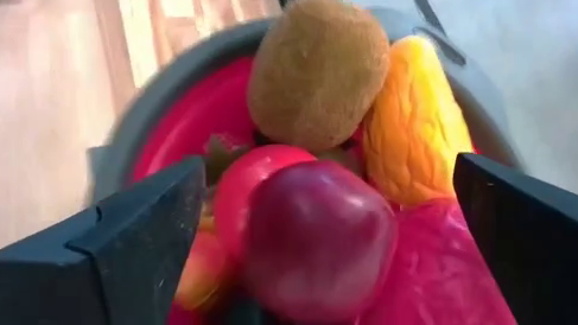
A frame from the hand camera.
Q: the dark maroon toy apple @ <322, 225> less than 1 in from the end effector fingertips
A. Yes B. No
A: A
